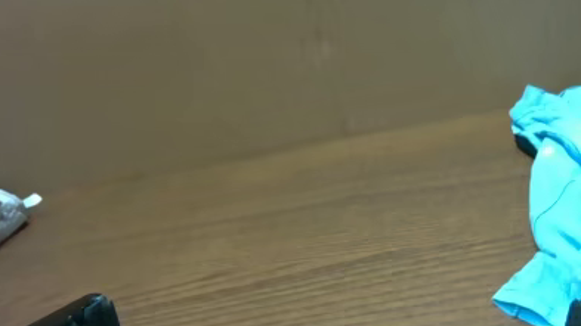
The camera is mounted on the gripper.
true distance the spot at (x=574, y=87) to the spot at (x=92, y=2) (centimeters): 58.3
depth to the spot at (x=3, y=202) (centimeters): 69.1
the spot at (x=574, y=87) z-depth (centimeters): 50.2
